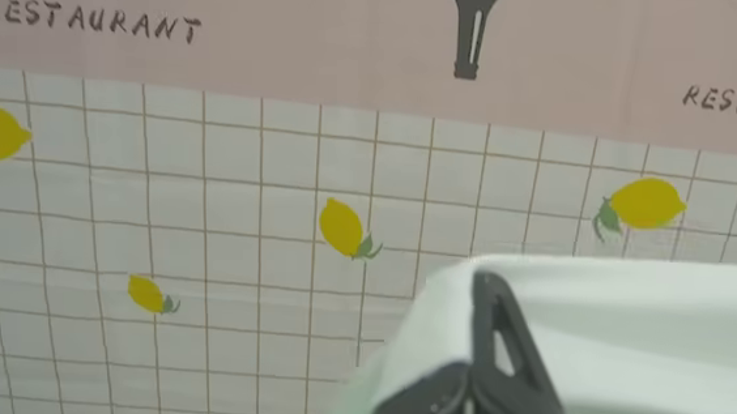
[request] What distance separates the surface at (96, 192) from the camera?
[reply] 0.593 meters from the camera.
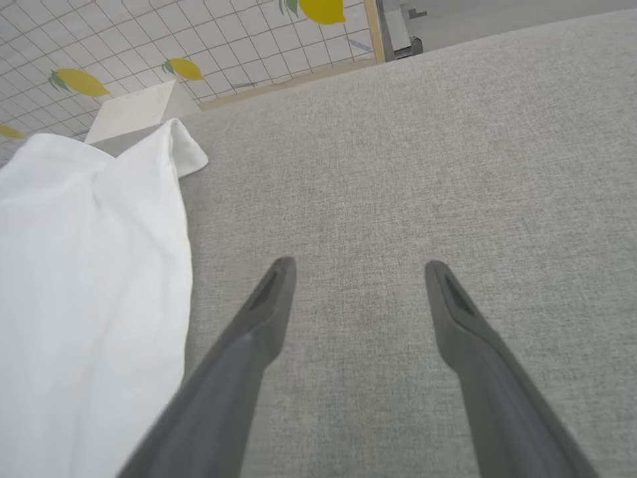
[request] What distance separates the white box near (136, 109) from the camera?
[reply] 0.754 meters from the camera.
